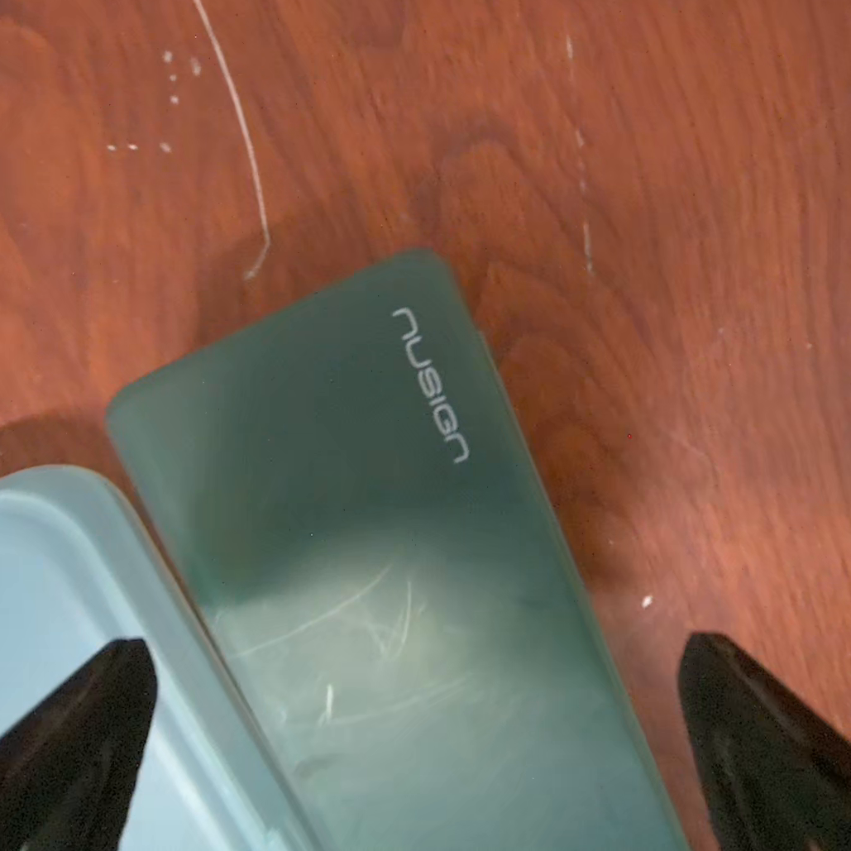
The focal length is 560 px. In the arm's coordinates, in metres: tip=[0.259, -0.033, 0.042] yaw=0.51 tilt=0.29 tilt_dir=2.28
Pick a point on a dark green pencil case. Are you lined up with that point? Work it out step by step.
Dark green pencil case: at (381, 537)
Spot straight below the gripper: (435, 665)
Error right in the picture ≈ -0.009 m
Error up in the picture ≈ 0.022 m
Picture right, in the arm's axes = (cos(yaw), sin(yaw)) = (cos(0.51), sin(0.51)) = (0.873, 0.488)
Picture up, in the arm's axes = (-sin(yaw), cos(yaw)) = (-0.488, 0.873)
Move = error right · picture right + error up · picture up = -0.009 · (0.873, 0.488) + 0.022 · (-0.488, 0.873) = (-0.019, 0.015) m
Target = tip + move = (0.259, -0.033) + (-0.019, 0.015) = (0.240, -0.018) m
Length of the move = √((-0.019)² + 0.015²) = 0.024 m
Lined up (within 0.02 m)? 0.024 ≥ 0.02, so no
